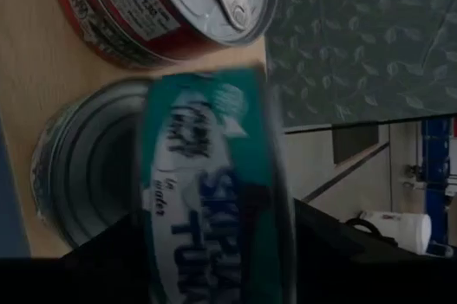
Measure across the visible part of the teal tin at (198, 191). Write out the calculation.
Real size ≈ 3.6 cm
Endpoints: (141, 197), (285, 183)
Size in the image = √((285 − 141)² + (197 − 183)²) = 145 px
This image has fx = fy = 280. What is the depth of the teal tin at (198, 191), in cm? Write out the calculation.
Distance = focal length × real size / size in the image = 280 × 3.6 / 145 = 7.0 cm
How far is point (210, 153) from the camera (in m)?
0.07
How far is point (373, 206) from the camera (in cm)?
342.2
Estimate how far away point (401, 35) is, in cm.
121.4
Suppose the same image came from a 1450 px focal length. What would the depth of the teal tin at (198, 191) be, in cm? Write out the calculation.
Distance = focal length × real size / size in the image = 1450 × 3.6 / 145 = 36.0 cm
